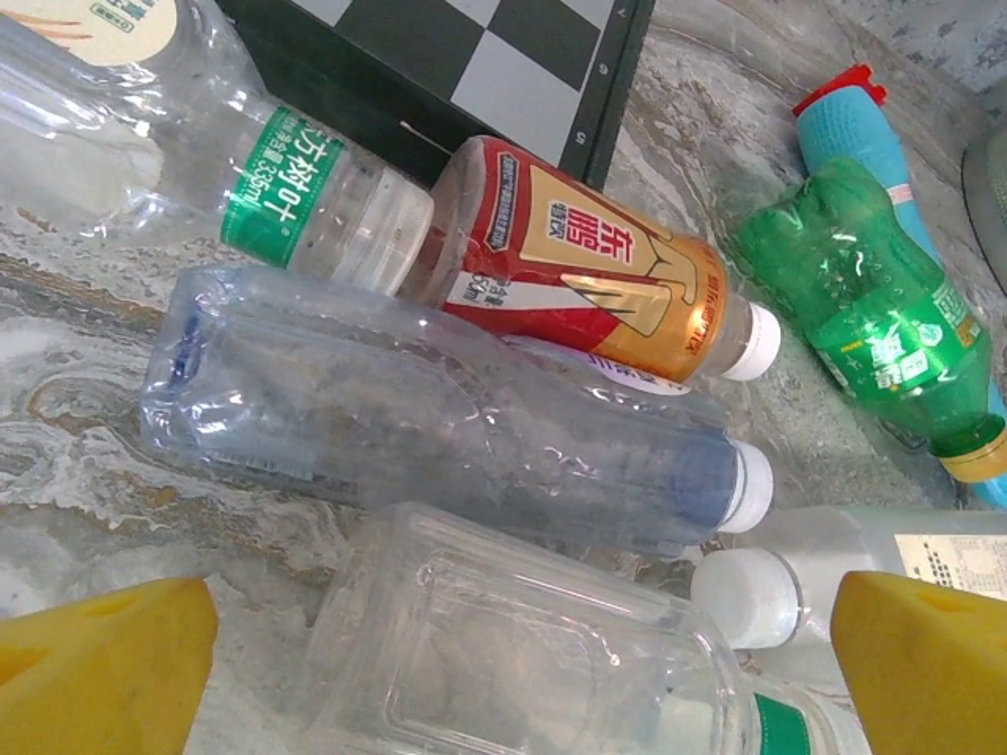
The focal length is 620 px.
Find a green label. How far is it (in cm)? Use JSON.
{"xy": [274, 197], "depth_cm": 15.4}
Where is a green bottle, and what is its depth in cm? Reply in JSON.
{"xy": [900, 338], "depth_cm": 25.8}
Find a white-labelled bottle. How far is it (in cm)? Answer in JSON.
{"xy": [767, 590], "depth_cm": 18.7}
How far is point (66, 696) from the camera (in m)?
0.07
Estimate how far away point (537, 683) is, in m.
0.13
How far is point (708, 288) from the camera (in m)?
0.20
